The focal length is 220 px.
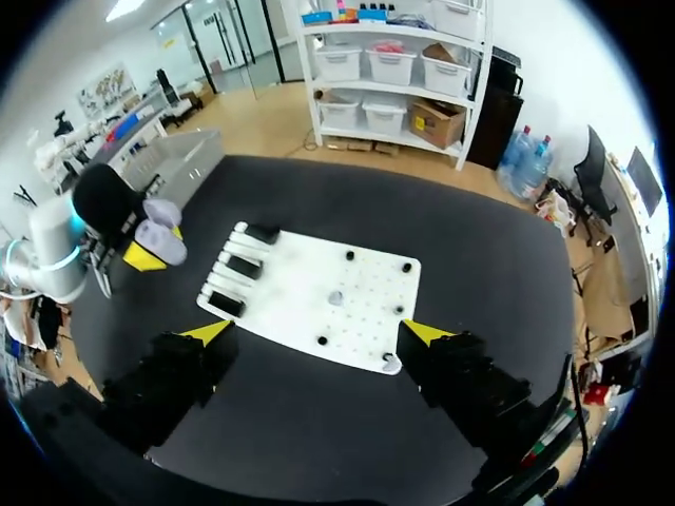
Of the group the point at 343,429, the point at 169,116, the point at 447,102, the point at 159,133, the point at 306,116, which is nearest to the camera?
the point at 343,429

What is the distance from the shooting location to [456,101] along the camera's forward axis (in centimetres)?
98.0

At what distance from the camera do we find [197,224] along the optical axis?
38.8cm

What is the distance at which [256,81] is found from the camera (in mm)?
2841

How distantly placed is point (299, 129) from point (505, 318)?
2.12 m

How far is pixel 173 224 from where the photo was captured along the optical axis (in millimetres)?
147

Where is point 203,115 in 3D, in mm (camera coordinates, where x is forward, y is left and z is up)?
(2635, 1874, 2016)

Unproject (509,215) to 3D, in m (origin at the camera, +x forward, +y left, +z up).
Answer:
(0.315, -0.355, 0.058)

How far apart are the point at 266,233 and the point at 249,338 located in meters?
0.15

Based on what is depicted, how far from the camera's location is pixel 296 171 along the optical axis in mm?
428

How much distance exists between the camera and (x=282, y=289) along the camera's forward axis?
29.3 cm

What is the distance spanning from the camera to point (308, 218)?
359 mm

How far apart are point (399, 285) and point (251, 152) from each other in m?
1.91

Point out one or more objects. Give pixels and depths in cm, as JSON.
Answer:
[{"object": "board", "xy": [307, 306], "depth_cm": 27.7}]

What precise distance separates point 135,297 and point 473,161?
2.09 m

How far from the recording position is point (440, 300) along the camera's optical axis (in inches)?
10.36

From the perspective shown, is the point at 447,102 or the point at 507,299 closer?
the point at 507,299

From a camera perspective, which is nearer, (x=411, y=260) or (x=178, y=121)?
(x=411, y=260)
